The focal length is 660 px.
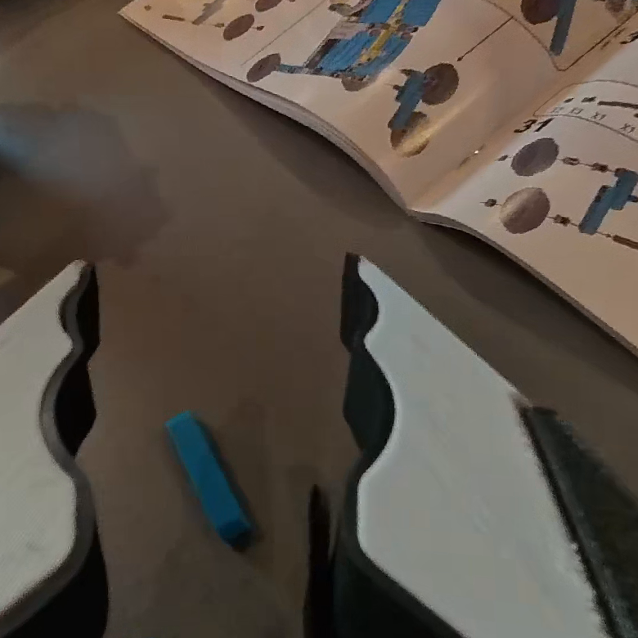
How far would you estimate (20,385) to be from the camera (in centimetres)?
9.0

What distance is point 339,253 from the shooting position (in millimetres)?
219

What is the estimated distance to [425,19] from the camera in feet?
0.79

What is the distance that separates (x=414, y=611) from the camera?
0.07 metres

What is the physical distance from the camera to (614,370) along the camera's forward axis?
189mm

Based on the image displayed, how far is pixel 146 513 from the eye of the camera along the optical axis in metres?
0.18

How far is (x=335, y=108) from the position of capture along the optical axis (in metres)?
0.23
